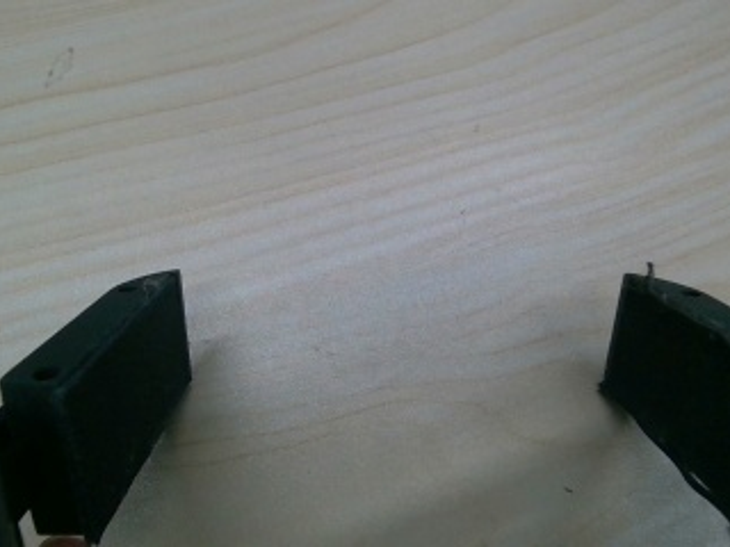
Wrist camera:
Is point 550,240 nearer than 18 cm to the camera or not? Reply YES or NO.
YES

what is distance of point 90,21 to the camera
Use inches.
6.2 in

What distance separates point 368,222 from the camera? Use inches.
4.8 in

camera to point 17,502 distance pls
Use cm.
6.2 cm

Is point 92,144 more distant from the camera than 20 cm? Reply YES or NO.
NO

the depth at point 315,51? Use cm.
15.0 cm

